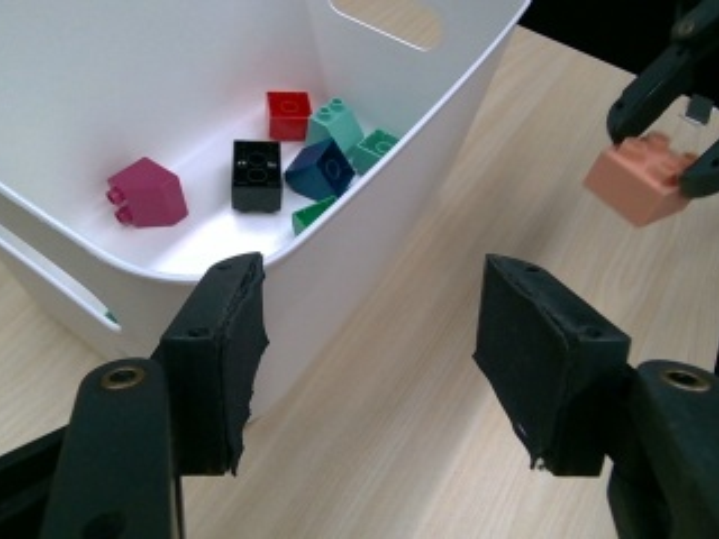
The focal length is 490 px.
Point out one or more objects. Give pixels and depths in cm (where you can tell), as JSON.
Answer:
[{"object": "white bin", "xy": [396, 214]}, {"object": "worktop", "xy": [419, 371], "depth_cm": 27.8}, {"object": "magenta brick", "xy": [147, 192], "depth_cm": 28.0}]

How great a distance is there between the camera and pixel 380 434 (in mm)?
253

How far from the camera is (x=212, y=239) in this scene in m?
0.302

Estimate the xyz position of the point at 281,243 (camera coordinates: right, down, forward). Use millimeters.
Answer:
(-50, -17, 311)

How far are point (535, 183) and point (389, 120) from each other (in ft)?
0.415

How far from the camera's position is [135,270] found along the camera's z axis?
101 mm

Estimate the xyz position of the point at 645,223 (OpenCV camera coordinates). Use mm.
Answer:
(118, -19, 207)

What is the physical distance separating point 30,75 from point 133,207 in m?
0.087

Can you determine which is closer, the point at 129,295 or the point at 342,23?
the point at 129,295

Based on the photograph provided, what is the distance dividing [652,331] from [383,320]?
176 mm

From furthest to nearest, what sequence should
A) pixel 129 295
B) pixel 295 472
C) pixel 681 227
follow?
pixel 681 227
pixel 295 472
pixel 129 295

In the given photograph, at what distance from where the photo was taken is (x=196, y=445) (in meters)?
0.075

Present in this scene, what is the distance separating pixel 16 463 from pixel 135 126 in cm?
27.8

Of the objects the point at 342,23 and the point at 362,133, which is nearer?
the point at 342,23

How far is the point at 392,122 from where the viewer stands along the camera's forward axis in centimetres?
36.1

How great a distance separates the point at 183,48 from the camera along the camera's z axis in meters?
0.297

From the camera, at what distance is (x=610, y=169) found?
20.9cm

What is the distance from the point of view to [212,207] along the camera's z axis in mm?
318
